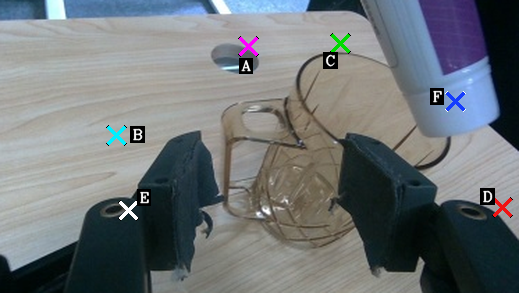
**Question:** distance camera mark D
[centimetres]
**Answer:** approximately 27.5 cm

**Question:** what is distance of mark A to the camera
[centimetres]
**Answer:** approximately 33.4 cm

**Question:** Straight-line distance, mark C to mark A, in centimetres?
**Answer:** approximately 13.1 cm

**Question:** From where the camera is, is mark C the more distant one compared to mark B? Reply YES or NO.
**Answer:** YES

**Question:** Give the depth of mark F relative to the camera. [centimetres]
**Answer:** approximately 13.0 cm

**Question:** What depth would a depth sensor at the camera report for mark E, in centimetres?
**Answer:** approximately 6.6 cm

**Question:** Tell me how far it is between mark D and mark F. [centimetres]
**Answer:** approximately 20.9 cm

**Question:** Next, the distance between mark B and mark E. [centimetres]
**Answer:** approximately 17.0 cm

